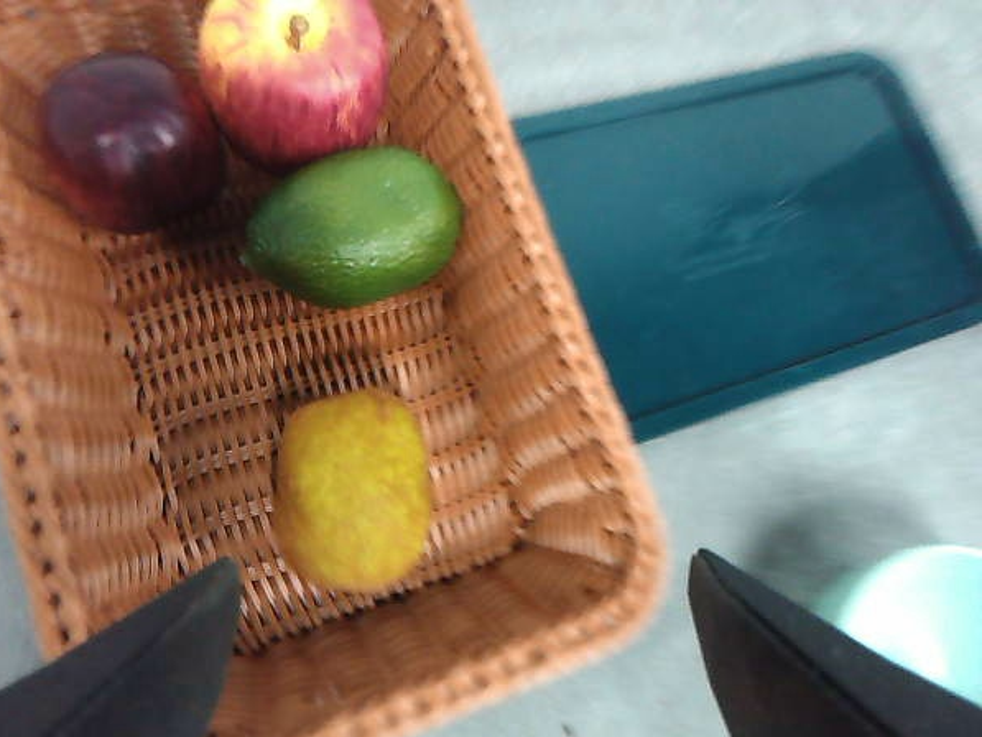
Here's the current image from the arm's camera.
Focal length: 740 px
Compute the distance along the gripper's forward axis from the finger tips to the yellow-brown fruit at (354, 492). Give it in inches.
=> approx. 4.6 in
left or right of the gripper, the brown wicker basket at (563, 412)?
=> right
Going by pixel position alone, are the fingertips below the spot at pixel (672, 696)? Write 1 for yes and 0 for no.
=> 0
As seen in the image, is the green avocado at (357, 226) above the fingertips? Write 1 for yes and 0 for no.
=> 1
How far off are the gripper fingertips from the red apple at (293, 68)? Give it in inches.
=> approx. 8.1 in
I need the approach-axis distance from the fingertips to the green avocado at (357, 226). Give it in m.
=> approx. 0.166 m
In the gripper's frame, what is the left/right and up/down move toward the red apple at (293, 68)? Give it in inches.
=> left: 2.4 in / up: 3.4 in
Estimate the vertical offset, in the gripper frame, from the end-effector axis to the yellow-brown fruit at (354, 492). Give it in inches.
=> down: 1.8 in
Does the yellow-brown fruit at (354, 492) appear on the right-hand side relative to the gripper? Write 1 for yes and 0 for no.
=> 0
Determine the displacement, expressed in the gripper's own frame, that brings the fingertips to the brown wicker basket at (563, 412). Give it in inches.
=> right: 1.4 in / down: 1.2 in / forward: 6.0 in
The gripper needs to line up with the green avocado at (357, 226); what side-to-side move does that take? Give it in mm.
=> left: 40 mm
